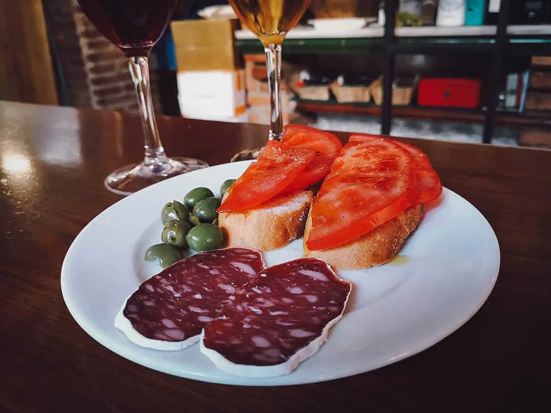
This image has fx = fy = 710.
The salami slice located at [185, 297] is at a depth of 0.309 meters.
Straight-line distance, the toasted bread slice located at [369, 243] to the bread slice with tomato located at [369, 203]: 0.019 meters.
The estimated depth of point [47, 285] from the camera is 0.351 meters.
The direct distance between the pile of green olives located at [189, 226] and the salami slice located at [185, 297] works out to 0.072 meters.
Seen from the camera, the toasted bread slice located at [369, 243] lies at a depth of 0.341 meters.
